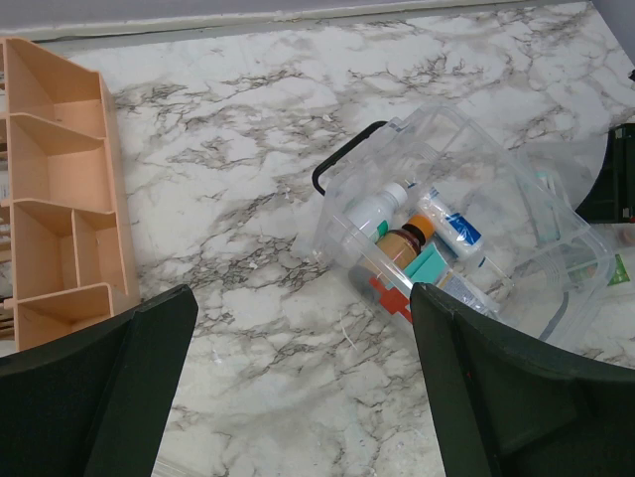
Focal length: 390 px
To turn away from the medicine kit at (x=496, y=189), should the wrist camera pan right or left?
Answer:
left
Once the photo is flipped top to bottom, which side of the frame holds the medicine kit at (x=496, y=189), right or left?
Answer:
right
